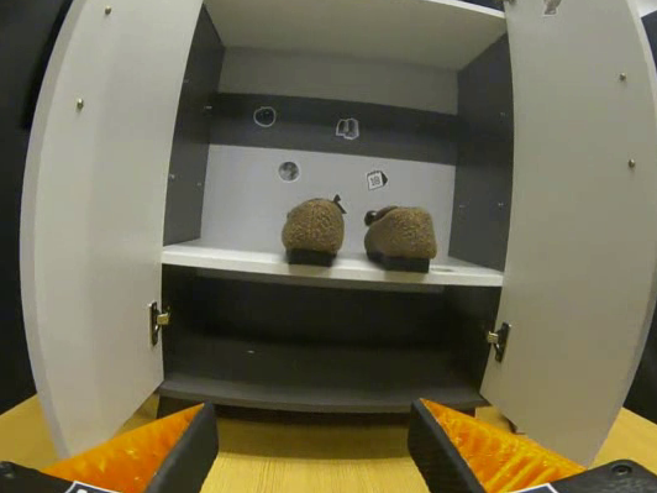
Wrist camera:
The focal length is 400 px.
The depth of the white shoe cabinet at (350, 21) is 22.3 in.
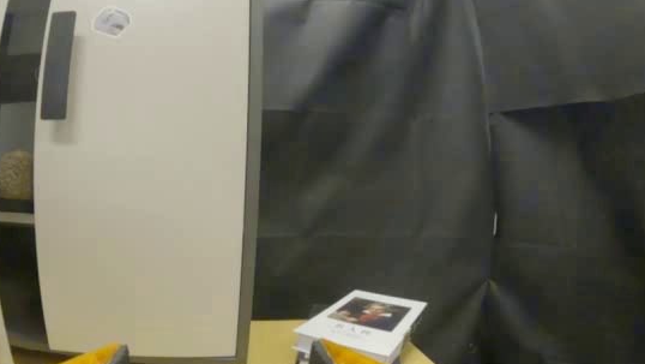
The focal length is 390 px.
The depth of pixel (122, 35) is 14.7 in.
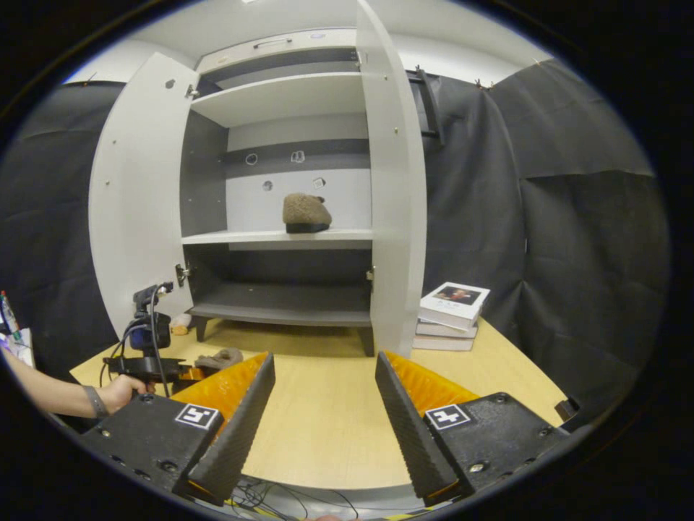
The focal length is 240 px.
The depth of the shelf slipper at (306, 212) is 16.3 in.
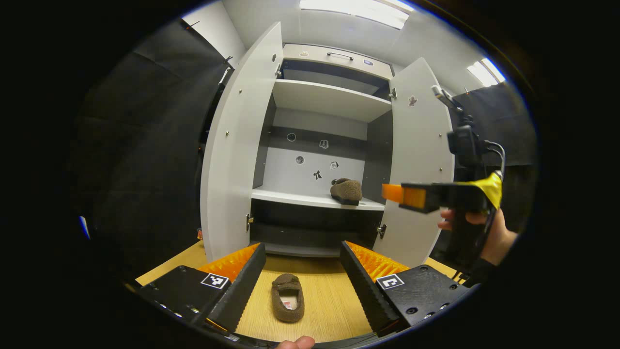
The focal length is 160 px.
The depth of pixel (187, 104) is 24.6 in.
